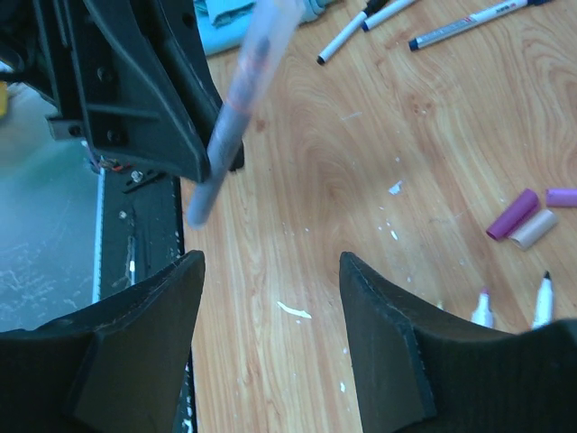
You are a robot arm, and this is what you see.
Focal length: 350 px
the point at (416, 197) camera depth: 29.3 centimetres.
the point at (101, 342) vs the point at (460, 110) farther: The point at (460, 110).
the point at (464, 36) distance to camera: 32.6 centimetres.
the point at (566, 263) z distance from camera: 23.3 centimetres.
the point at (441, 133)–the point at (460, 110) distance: 2.7 centimetres.
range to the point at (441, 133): 30.3 centimetres.
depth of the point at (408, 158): 30.8 centimetres.
